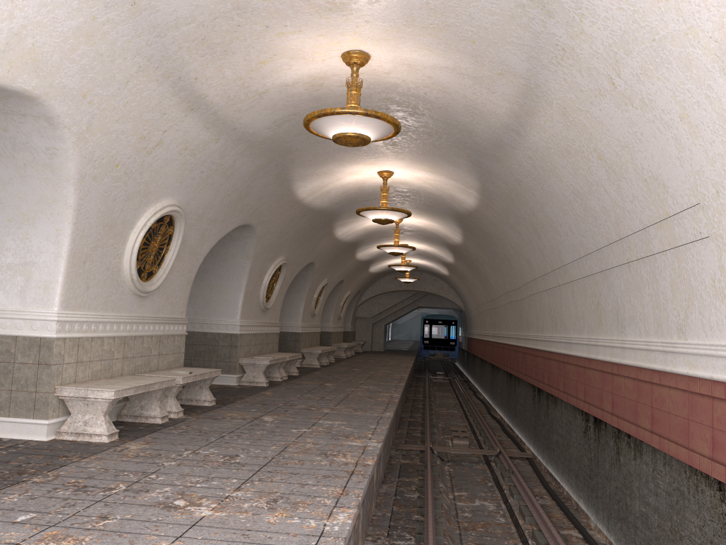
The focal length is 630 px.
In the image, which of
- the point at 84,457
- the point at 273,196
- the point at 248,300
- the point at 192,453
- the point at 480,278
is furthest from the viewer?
the point at 480,278

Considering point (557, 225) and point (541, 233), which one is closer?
point (557, 225)

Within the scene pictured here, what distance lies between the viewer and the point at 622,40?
4156 mm

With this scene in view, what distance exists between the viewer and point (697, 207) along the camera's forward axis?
4398 mm

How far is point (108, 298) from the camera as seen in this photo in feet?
23.0

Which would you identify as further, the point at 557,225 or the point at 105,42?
the point at 557,225

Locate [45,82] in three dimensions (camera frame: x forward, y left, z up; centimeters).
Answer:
(478, 241, 144)

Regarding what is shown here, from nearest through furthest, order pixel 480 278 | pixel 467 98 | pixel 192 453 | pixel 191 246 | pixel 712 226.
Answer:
1. pixel 712 226
2. pixel 192 453
3. pixel 467 98
4. pixel 191 246
5. pixel 480 278

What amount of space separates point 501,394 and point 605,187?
12167mm

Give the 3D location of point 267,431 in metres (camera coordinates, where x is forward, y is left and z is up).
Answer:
(7.04, 1.07, -1.78)

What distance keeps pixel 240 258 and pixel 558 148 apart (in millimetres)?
6955

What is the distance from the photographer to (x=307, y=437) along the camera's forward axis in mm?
6806

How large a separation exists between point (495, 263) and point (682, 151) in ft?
33.2

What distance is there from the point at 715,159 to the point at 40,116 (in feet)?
16.6

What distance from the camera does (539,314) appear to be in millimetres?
11130

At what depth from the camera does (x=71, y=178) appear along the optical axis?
5.77 meters

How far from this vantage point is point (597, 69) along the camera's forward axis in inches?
184

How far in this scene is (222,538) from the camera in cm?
353

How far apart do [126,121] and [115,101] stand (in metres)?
0.36

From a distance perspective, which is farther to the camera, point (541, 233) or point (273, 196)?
point (273, 196)

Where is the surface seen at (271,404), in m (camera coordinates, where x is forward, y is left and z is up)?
(9.36, 1.36, -1.97)

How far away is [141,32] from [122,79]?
1.69ft

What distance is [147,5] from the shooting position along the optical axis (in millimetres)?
4832
